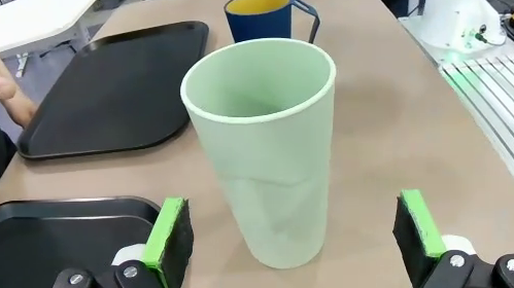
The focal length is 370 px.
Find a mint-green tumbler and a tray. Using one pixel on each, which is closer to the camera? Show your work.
Mint-green tumbler: pixel (258, 98), depth ≈ 25.9 cm
Tray: pixel (113, 101), depth ≈ 48.9 cm
Depths: 25.9 < 48.9
Closer: mint-green tumbler
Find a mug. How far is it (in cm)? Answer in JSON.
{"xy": [258, 15], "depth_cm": 39.0}
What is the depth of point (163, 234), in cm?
10.8
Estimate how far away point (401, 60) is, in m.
0.508
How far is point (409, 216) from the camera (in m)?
0.118
